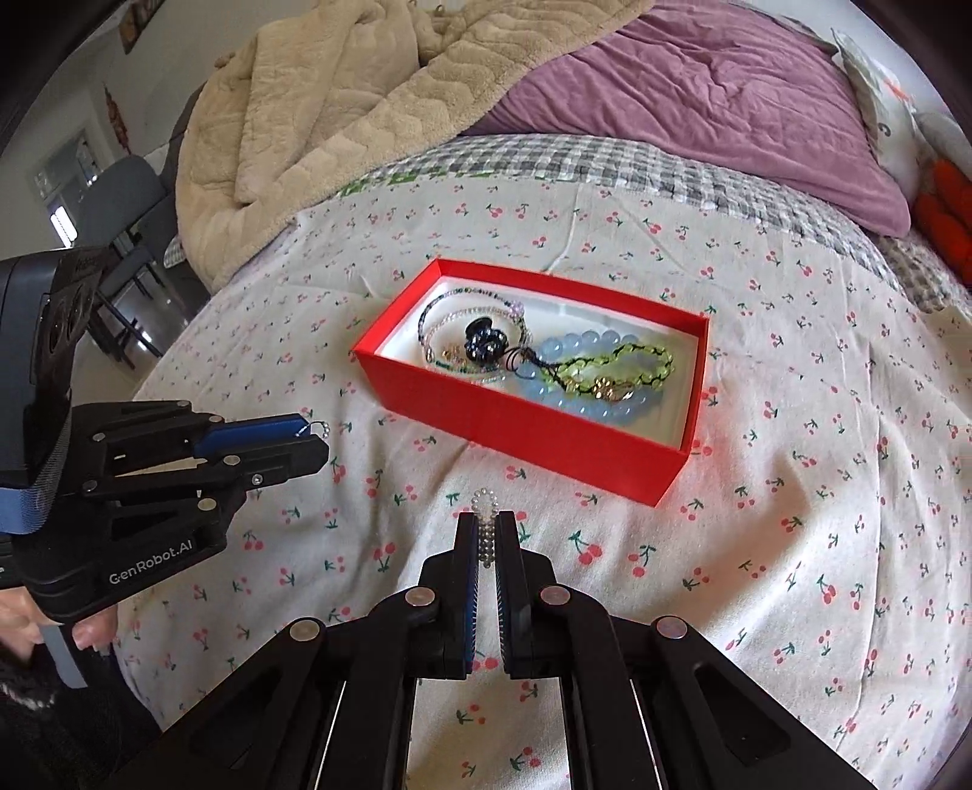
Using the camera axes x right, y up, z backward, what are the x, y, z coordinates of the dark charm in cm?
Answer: (0.0, 4.4, -19.6)
